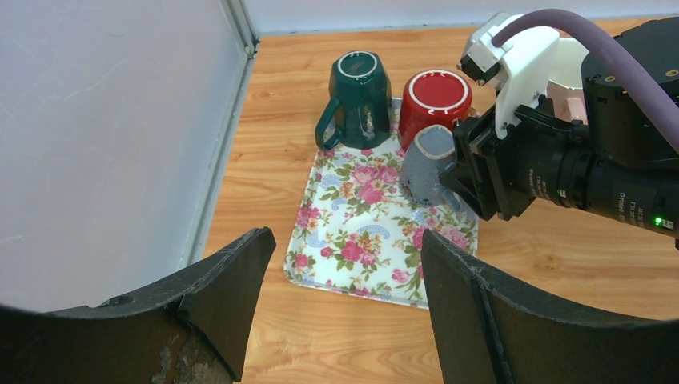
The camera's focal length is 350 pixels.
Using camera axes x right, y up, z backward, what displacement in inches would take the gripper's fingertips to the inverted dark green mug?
(0.7, 5.5, -10.3)
